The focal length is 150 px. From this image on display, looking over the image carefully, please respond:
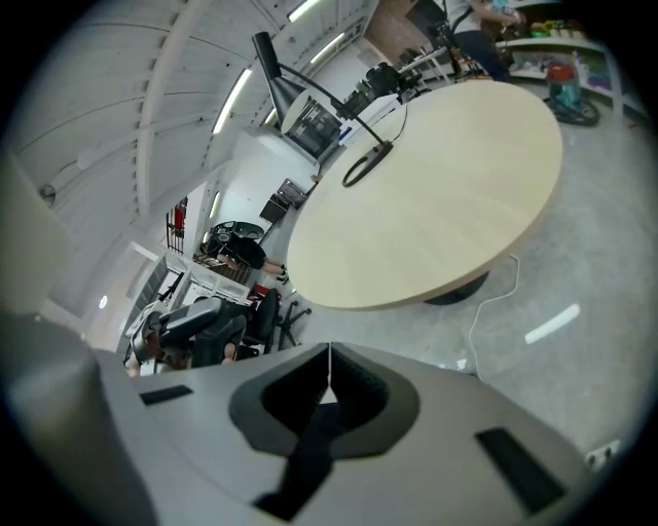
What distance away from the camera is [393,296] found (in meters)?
0.19

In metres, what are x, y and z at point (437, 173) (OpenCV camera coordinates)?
(0.179, -0.160, 0.207)

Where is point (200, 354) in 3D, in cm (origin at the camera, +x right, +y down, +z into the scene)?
(-18.4, 12.4, 16.3)

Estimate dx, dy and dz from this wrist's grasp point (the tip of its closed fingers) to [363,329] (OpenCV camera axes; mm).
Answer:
(239, 392, 952)

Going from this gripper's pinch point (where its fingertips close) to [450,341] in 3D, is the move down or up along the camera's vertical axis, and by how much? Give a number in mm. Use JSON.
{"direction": "down", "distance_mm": 312}

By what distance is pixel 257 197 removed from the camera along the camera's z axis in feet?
14.95

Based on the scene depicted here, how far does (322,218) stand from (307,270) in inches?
8.21

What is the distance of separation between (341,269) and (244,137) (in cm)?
521.6

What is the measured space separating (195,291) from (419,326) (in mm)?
2870

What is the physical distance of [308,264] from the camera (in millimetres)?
420

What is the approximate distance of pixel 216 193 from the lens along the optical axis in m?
4.08

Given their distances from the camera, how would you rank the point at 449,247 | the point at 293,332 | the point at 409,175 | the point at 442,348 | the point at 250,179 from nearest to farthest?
the point at 449,247
the point at 409,175
the point at 442,348
the point at 293,332
the point at 250,179

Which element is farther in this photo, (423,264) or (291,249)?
(291,249)

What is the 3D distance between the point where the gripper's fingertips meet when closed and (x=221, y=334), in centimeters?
16.8

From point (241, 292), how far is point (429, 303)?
7.503 feet

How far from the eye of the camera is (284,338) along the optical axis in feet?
5.80

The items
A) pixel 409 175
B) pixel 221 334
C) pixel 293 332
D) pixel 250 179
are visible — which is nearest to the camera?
pixel 221 334

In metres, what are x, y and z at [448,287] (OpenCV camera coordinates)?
(0.130, 0.022, 0.146)

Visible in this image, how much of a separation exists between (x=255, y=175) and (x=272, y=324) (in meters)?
4.59

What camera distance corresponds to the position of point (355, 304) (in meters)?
0.23

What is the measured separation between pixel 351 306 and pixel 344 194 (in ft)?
1.22

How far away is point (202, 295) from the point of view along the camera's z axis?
1.98 metres

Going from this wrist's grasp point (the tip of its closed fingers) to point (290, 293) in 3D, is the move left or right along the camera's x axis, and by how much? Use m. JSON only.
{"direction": "left", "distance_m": 0.597}

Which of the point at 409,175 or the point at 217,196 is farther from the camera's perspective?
the point at 217,196

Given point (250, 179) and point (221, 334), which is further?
point (250, 179)

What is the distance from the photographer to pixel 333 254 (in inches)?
13.68

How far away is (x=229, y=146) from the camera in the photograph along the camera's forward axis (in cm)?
320.1
